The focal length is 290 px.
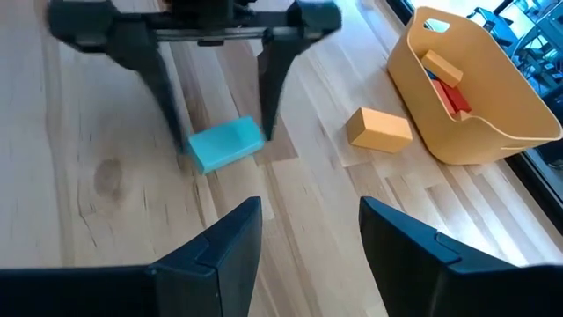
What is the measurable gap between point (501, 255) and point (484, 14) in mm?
3945

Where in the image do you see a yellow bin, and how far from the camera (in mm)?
[457, 124], 298 mm

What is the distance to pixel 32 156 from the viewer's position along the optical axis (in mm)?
187

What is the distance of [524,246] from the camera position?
0.325 m

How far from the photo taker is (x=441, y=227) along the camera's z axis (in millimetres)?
292

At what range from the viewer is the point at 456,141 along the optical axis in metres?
0.307

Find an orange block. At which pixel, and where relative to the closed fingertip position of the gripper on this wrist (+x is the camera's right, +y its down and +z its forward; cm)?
(378, 129), offset (8.1, -4.9, 17.8)

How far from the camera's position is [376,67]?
1.308 ft

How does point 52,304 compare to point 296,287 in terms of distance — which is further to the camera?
point 296,287

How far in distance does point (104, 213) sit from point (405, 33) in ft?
1.232

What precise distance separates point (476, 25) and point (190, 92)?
0.397m

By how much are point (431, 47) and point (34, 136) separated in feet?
1.531

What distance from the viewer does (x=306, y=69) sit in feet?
1.119

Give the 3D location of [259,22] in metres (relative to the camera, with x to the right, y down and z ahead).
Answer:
(-0.020, -0.099, 0.207)

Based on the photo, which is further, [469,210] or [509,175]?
[509,175]

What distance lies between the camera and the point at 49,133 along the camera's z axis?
19.8 cm

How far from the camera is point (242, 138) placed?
238 millimetres

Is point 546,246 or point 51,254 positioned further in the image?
point 546,246

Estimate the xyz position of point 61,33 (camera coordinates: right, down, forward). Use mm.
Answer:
(-123, -69, 154)
